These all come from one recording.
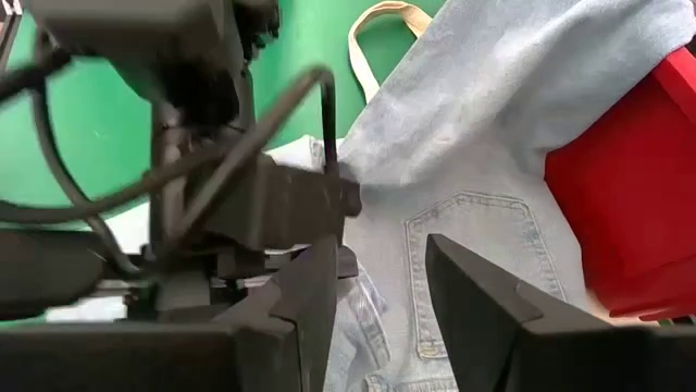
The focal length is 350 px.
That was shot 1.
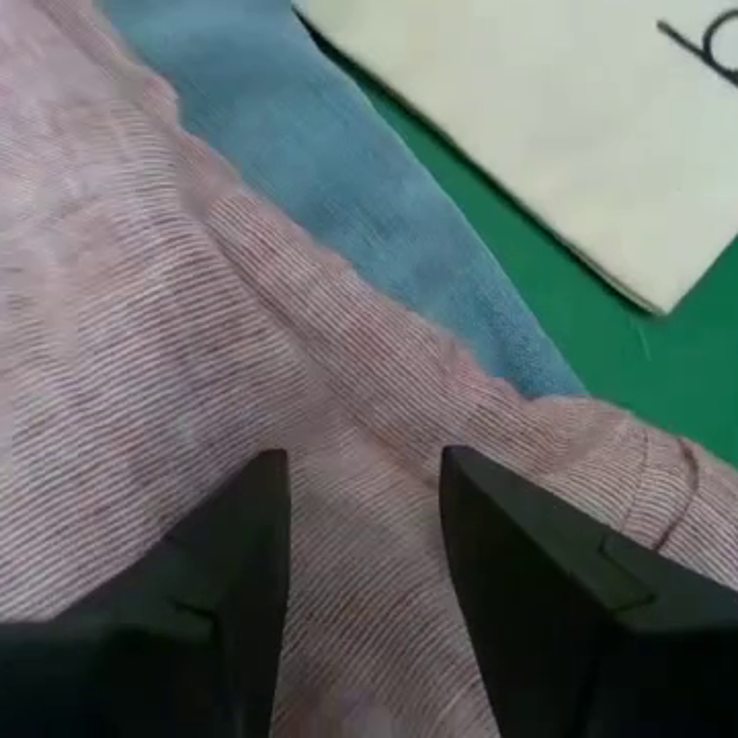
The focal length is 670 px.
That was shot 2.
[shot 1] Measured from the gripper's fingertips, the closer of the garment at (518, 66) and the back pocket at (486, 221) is the garment.
